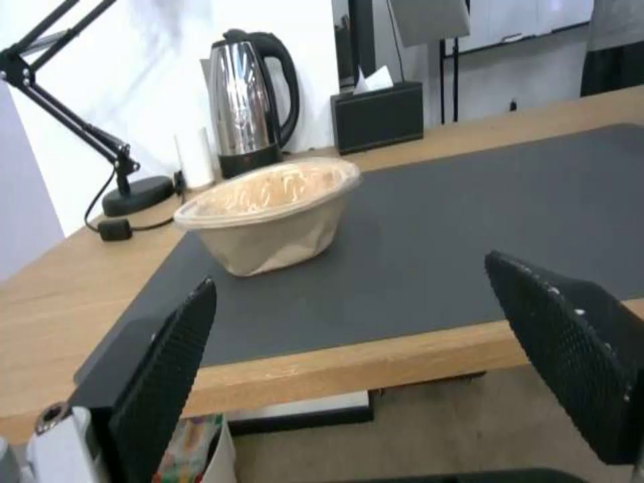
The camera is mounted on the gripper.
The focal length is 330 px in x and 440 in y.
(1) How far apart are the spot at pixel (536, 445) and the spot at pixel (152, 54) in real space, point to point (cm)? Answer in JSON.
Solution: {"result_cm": 144.2}
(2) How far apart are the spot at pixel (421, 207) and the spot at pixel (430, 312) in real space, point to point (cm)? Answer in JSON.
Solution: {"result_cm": 19.0}
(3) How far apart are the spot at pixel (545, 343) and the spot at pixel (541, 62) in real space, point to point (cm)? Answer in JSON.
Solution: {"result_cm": 319.2}
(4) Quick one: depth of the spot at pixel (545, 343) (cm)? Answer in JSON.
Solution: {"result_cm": 8.9}
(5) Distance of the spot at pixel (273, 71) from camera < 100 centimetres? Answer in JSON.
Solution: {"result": true}
